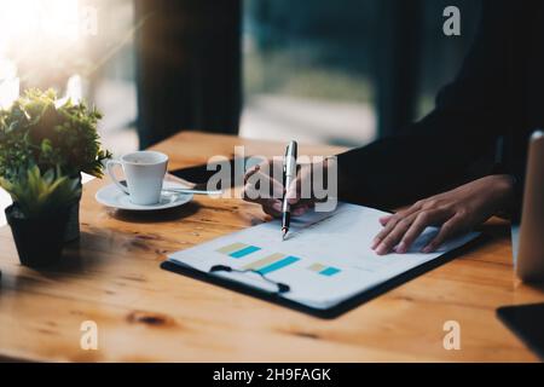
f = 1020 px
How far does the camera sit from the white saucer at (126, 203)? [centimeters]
It's about 140.3 cm away.
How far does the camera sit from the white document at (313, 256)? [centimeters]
It's about 121.9 cm away.
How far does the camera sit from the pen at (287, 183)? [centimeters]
It's about 138.8 cm away.
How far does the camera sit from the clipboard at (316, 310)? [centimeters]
It's about 110.1 cm away.
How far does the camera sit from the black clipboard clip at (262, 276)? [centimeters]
It's about 116.0 cm away.
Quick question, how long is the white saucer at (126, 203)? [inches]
Roughly 5.3 in.
